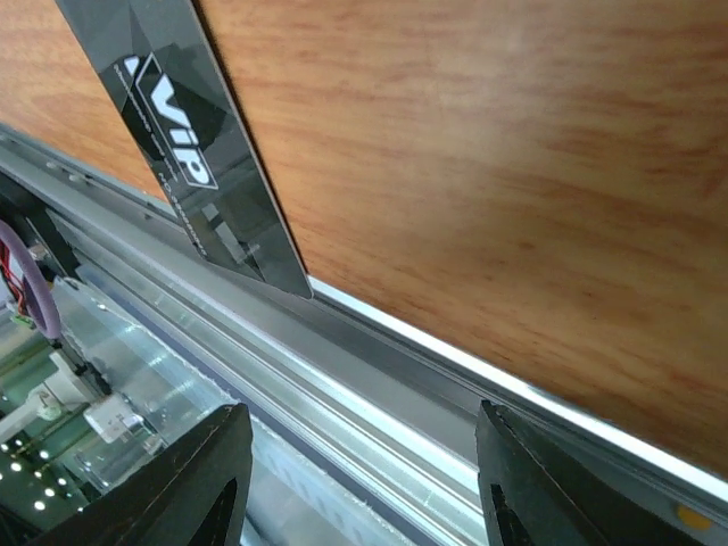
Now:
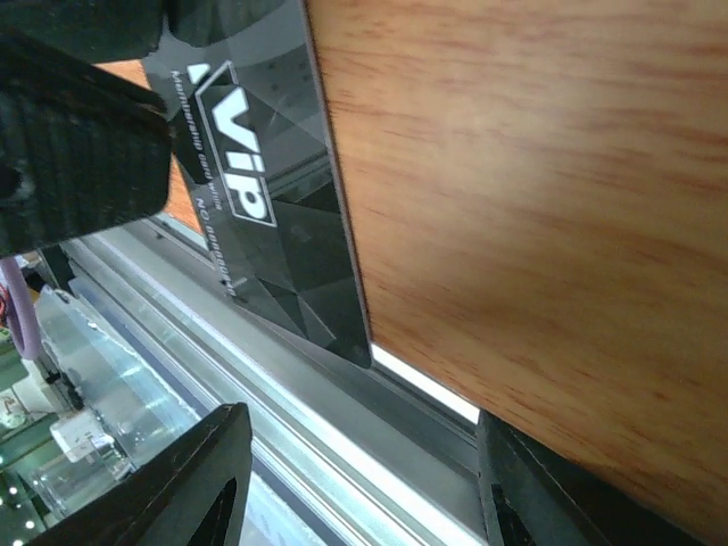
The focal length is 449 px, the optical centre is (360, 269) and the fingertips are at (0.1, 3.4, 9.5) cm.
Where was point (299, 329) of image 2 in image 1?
[258, 276]
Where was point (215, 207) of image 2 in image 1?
[173, 179]
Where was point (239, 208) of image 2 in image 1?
[190, 177]
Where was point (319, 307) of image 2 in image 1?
[265, 252]
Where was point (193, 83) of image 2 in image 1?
[131, 75]
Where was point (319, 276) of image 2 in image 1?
[259, 226]
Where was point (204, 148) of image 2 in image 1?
[152, 129]
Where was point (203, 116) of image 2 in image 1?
[145, 102]
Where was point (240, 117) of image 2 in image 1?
[171, 100]
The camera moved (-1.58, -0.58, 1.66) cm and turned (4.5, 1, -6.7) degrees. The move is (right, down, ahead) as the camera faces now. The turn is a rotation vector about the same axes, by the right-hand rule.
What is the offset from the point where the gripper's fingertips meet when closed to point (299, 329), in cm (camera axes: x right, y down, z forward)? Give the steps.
Same point in image 1: (258, 276)
Lens distortion: small
Corrected for the turn = (258, 276) rotated by (-4.5, -1, 6.7) degrees = (247, 299)
Parallax in x = 247 - 299 = -52 px
Pixels from centre = 247 - 360 = -113 px
Depth = (focal length * move right - pixels from centre * move ahead) / parallax = (449 * (-1.58) - (-113) * 1.66) / (-52) = (-709.42 - (-187.58)) / (-52) = -521.84 / (-52) = 10.0 cm
Right of the camera = (x - centre x) * depth / focal length = (299 - 360) * 10.0 / 449 = -1.4 cm
Down from the camera = (y - centre y) * depth / focal length = (329 - 269) * 10.0 / 449 = 1.3 cm
From the fingertips = (right, down, depth) - fingertips = (-1.4, 1.3, 10.0) - (0.1, 3.4, 9.5) = (-1.5, -2.1, 0.5) cm
Would closing now pinch that exact spot? maybe
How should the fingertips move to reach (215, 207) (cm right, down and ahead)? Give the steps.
Same point in image 1: (173, 179)
Lens distortion: small
Corrected for the turn = (173, 179) rotated by (-4.5, -1, 6.7) degrees = (176, 193)
Parallax in x = 176 - 215 = -39 px
Pixels from centre = 176 - 360 = -184 px
Depth = (focal length * move right - pixels from centre * move ahead) / parallax = (449 * (-1.58) - (-184) * 1.66) / (-39) = (-709.42 - (-305.44)) / (-39) = -403.98 / (-39) = 10.4 cm
Right of the camera = (x - centre x) * depth / focal length = (215 - 360) * 10.4 / 449 = -3.4 cm
Down from the camera = (y - centre y) * depth / focal length = (207 - 269) * 10.4 / 449 = -1.4 cm
From the fingertips = (right, down, depth) - fingertips = (-3.4, -1.4, 10.4) - (0.1, 3.4, 9.5) = (-3.5, -4.8, 0.9) cm
Would closing now pinch that exact spot? no
